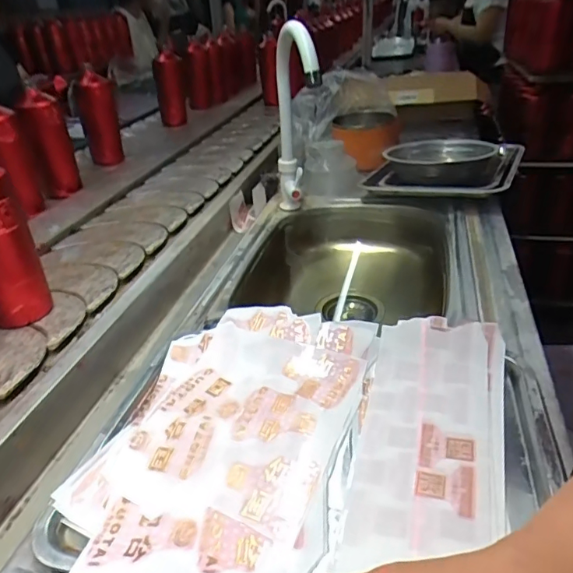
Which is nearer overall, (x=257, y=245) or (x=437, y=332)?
(x=437, y=332)

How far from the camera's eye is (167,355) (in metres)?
0.56

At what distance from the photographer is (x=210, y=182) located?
3.296 feet

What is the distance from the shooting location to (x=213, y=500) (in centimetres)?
39.8

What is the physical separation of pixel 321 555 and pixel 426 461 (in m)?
0.12

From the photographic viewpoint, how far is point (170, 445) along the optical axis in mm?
451

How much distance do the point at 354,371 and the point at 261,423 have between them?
0.12 metres

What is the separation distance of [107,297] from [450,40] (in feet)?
6.66

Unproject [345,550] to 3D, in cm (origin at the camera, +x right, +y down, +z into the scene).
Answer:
(4.2, 18.7, 35.2)

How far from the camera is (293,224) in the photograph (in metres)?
0.94

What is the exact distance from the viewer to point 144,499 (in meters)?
0.40

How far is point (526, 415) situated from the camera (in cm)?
43.3

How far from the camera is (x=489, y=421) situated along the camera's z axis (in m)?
0.44

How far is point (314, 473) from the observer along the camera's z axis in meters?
0.41

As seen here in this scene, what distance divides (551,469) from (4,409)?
0.49 metres

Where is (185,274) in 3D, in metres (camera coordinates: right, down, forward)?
(-0.154, -0.018, 0.758)

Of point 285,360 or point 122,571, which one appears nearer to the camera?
point 122,571

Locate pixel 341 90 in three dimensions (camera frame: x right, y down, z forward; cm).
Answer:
(12.0, -42.9, 108.8)

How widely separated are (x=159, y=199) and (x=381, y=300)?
46.6 centimetres

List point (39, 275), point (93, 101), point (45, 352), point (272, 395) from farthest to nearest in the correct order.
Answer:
point (93, 101)
point (39, 275)
point (45, 352)
point (272, 395)

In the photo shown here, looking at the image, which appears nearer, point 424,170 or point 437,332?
point 437,332

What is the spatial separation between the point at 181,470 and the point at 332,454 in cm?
13.0

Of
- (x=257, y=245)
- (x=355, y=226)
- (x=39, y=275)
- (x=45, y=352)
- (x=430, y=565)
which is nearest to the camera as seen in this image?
(x=430, y=565)
